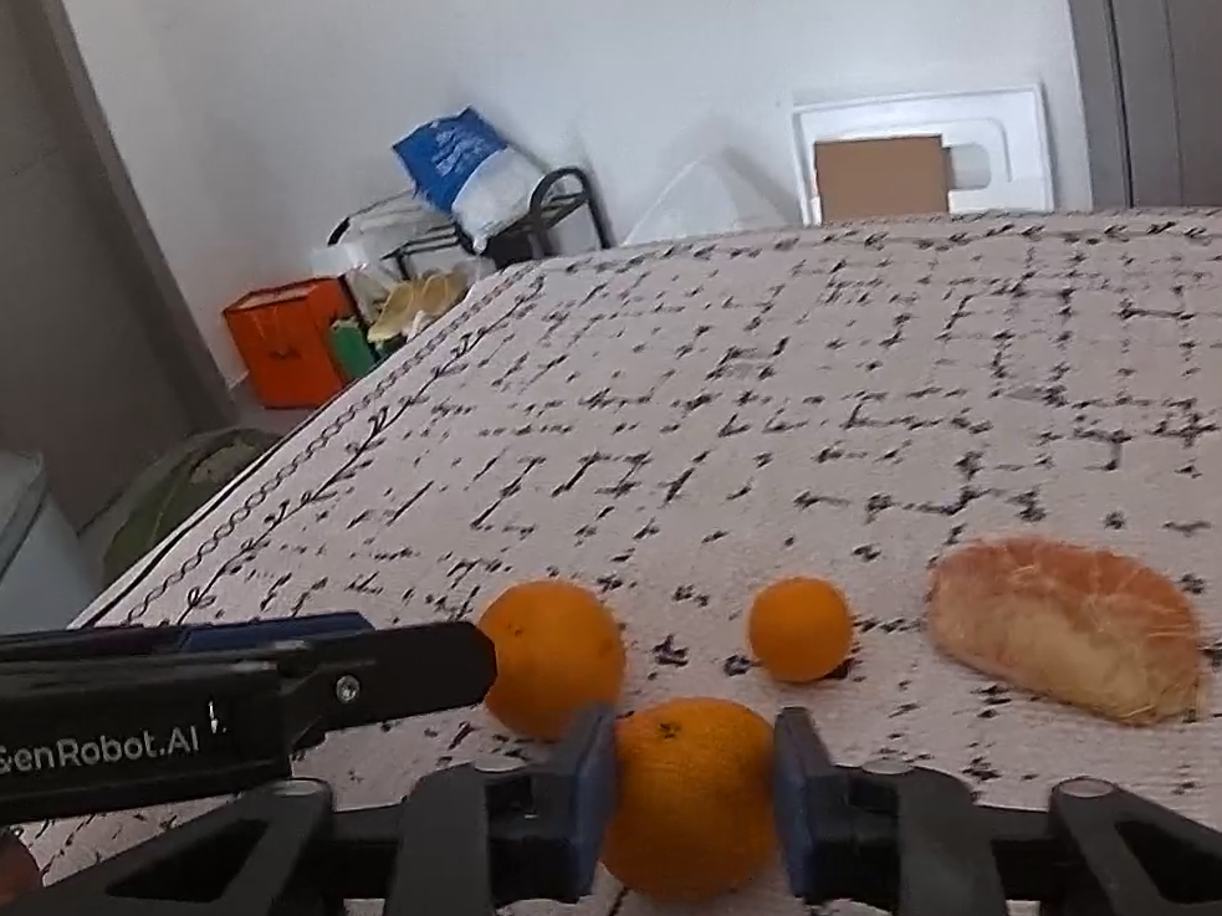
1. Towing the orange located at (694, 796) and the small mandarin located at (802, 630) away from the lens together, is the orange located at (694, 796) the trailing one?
yes
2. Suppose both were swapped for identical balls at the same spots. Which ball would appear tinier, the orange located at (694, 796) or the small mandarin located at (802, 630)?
the small mandarin
